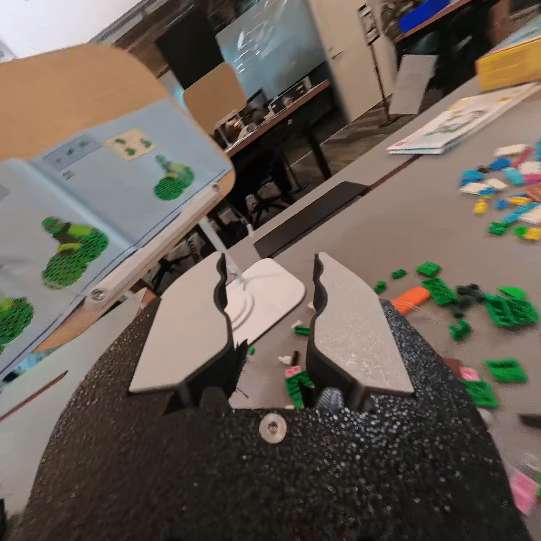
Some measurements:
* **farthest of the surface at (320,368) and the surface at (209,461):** surface at (320,368)
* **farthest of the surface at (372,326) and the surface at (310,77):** surface at (310,77)
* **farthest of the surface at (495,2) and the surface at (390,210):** surface at (495,2)
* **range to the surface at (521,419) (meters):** 0.137
